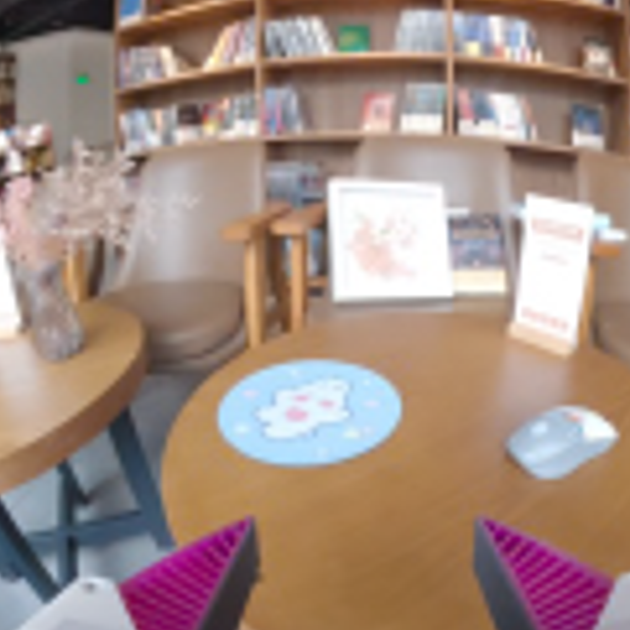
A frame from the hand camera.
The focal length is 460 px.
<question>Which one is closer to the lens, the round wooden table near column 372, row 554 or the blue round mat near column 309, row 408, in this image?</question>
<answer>round wooden table</answer>
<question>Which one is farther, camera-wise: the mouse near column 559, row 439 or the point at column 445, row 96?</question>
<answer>point at column 445, row 96</answer>
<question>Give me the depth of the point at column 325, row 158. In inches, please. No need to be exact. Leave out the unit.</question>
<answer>89</answer>
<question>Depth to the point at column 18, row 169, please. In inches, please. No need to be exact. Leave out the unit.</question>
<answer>171</answer>
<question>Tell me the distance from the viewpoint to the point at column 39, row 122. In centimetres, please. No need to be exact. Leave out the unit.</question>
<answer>518</answer>
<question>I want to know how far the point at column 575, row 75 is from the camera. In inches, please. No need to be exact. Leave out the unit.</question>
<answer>64</answer>
